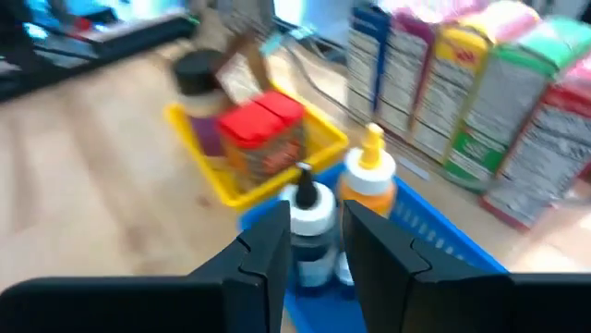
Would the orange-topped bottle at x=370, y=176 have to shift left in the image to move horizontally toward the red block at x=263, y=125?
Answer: yes
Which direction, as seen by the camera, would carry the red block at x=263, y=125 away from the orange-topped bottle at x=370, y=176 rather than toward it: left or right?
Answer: left
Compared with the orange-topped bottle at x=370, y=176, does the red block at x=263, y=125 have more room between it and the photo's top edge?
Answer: no
